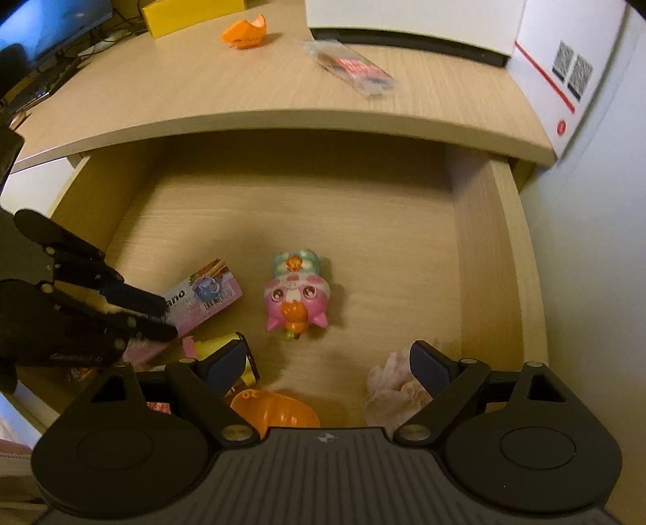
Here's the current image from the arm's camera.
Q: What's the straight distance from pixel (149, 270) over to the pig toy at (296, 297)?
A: 0.174m
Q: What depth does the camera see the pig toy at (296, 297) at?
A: 0.234m
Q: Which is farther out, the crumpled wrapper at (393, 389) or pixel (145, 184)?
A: pixel (145, 184)
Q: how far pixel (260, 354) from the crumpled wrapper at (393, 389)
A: 0.112m
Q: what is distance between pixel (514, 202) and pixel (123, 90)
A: 0.436m
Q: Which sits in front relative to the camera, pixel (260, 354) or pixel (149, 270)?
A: pixel (260, 354)
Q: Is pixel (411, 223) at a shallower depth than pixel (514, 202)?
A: no
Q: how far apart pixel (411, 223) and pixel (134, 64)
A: 0.484m
